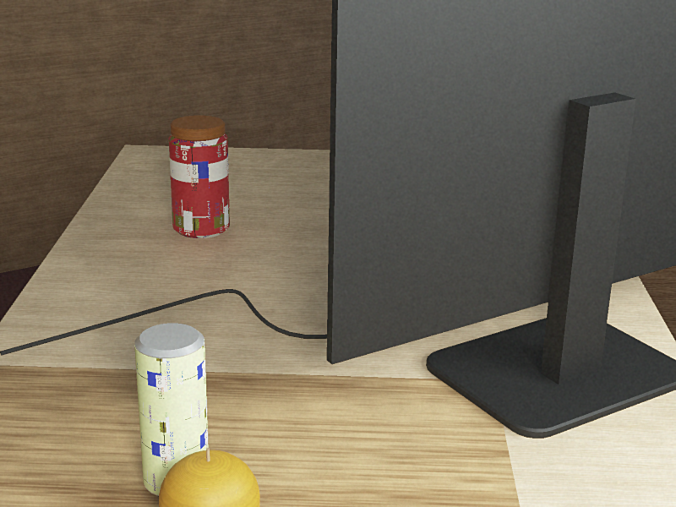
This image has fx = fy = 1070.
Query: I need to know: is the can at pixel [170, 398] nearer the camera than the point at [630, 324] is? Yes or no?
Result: Yes.
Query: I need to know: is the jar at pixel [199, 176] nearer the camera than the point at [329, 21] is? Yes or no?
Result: Yes.
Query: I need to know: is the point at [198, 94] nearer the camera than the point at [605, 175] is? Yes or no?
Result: No.
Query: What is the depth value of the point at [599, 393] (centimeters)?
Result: 99.8 cm.
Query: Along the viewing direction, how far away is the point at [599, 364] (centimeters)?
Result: 103.5 cm.
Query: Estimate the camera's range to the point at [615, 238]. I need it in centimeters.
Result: 98.3 cm.
